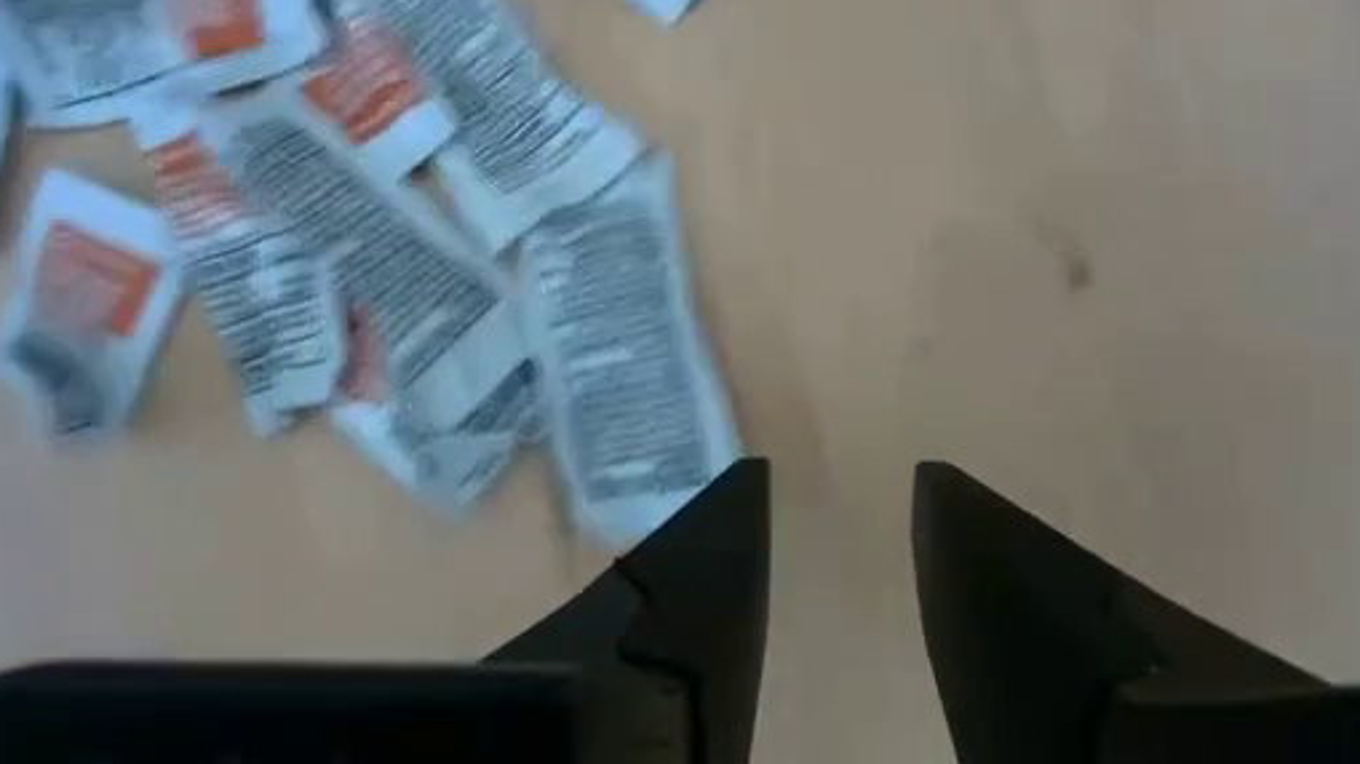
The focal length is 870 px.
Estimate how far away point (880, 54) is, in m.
0.14
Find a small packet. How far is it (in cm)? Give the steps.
Location: (86, 321)
Edges: (56, 435), (121, 195)
Size in pixels = √((121 - 56)² + (435 - 195)²) = 249 px
Physical size ≈ 4.4 cm
Distance from the camera = focal length · physical size / size in pixels = 870 · 4.4 / 249 = 15.4 cm
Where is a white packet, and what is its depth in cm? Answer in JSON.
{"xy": [543, 148], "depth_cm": 14.0}
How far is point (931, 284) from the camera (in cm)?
13.7
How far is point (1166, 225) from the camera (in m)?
0.13
